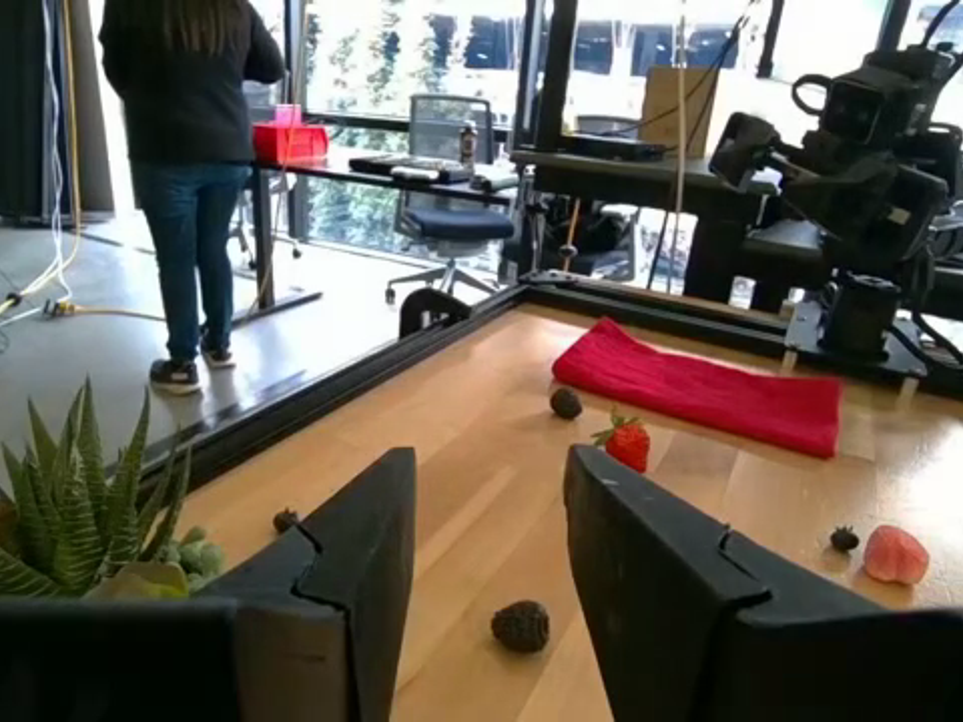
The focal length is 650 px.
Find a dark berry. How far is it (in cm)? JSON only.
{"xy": [520, 622], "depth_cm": 31.8}
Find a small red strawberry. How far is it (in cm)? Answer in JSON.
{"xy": [626, 442], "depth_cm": 47.1}
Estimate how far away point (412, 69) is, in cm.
350.8
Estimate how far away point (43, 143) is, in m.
3.750
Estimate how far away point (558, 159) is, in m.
1.119
